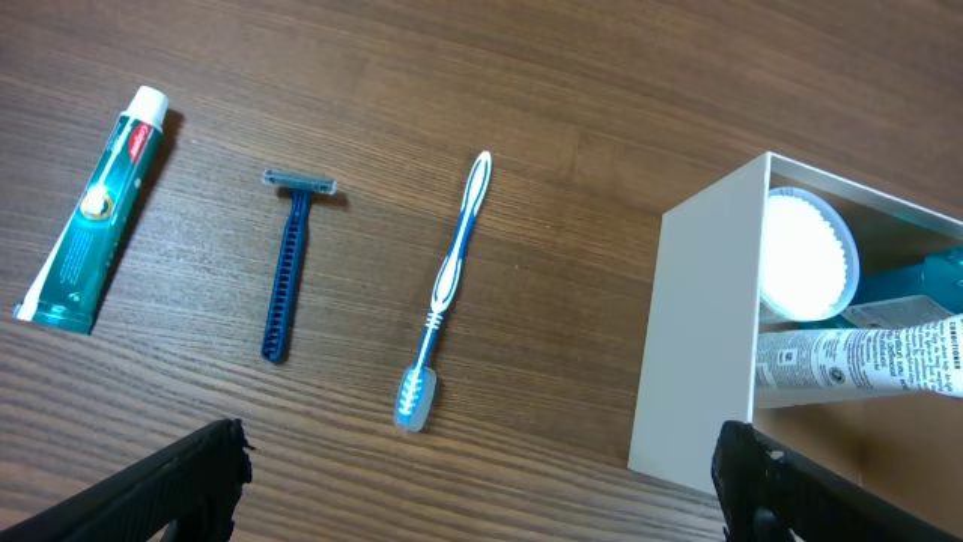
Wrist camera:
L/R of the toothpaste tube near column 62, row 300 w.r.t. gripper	Left
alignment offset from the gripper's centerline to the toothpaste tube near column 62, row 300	Left by 22 centimeters, then down by 6 centimeters
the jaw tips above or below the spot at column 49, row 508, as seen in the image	Above
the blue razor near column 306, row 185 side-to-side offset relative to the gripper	Left by 11 centimeters
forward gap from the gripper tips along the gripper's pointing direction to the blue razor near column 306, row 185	22 centimeters
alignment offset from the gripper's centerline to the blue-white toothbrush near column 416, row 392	Left by 4 centimeters, then down by 11 centimeters
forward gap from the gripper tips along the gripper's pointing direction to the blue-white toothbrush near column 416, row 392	15 centimeters
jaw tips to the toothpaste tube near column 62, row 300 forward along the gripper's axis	16 centimeters
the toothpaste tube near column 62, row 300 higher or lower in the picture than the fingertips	Higher
